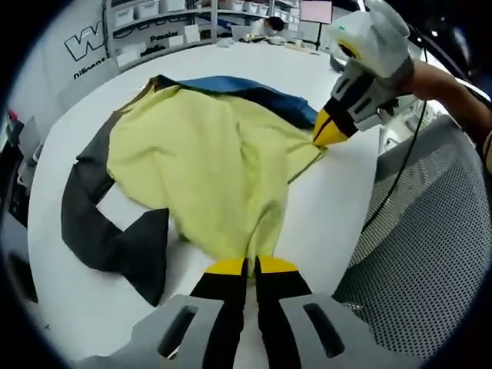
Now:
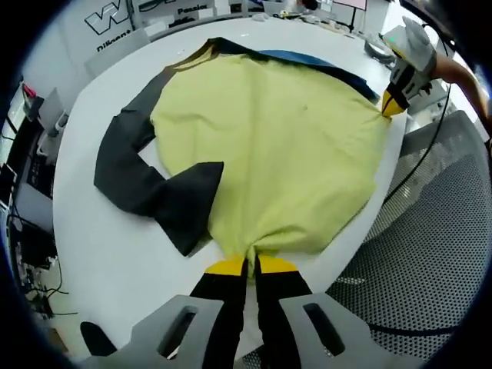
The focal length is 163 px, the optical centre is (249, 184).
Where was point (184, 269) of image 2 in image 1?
hidden
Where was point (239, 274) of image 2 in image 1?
on the gripper
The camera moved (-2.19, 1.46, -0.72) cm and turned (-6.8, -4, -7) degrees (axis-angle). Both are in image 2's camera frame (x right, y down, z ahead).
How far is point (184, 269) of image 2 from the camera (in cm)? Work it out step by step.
In image 1: hidden, so can't triangulate
Depth: about 11.1 cm
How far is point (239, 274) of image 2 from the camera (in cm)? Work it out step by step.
In image 1: it moves with the camera, so can't triangulate
Depth: about 8.5 cm
